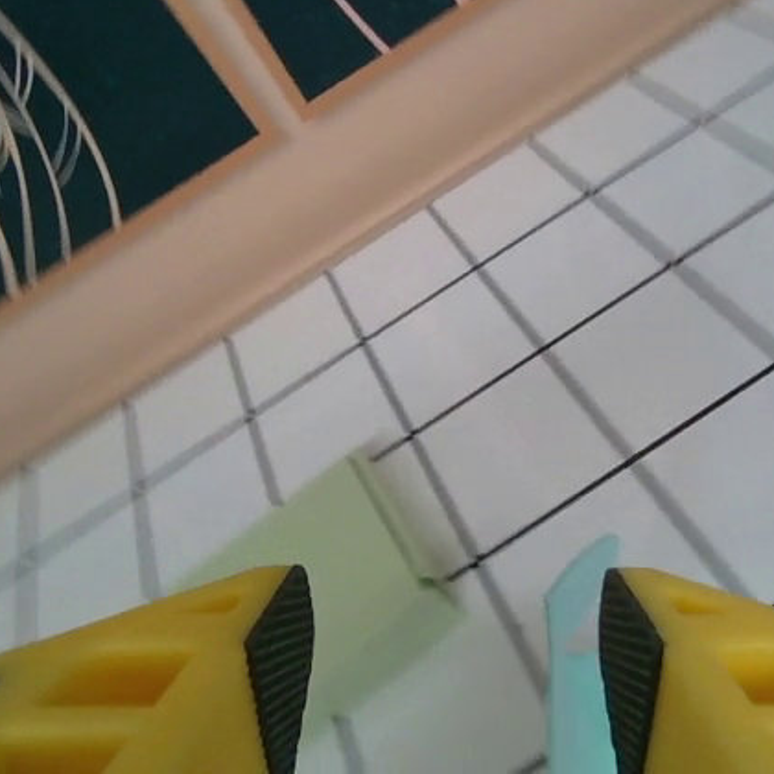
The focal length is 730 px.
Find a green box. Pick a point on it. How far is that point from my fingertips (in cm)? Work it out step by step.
Where the fingertips would meet: pixel (455, 601), depth ≈ 9.4 cm
Green box: pixel (343, 575), depth ≈ 37.3 cm
Forward = object depth - fingertip depth = 37.3 - 9.4 = 27.9 cm
Right of the fingertips ≈ -5.3 cm
Down from the fingertips ≈ 8.9 cm
Distance = sqrt(forward^2 + right^2 + down^2) = sqrt(27.9^2 + (-5.3)^2 + 8.9^2) = 29.8 cm
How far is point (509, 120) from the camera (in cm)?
62.2
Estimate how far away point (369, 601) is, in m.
0.359
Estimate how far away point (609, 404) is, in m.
0.420
